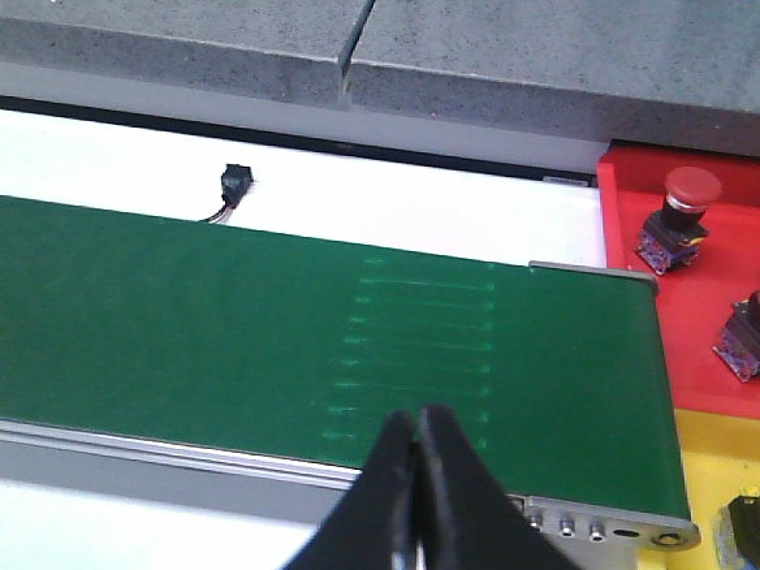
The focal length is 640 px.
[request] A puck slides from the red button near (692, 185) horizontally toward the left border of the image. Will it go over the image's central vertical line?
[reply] Yes
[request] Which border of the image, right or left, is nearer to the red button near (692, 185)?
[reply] Right
